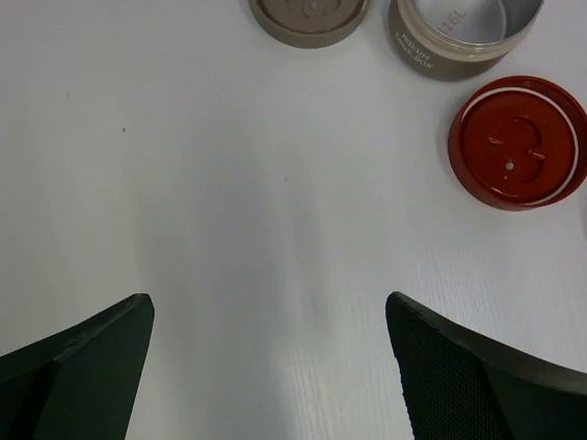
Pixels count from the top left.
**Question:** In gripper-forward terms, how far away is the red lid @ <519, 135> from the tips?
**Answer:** 8.9 inches

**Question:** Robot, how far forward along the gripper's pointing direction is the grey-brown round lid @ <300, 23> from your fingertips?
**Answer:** 12.2 inches

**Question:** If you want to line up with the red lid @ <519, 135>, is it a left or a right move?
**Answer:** right

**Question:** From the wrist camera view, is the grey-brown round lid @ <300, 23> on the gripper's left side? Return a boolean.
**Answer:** false

